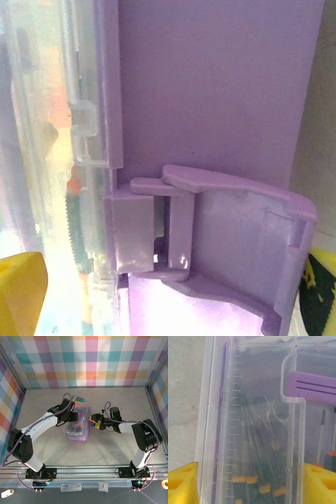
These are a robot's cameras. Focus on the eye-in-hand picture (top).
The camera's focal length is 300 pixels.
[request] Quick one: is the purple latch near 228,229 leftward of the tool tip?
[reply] Nope.
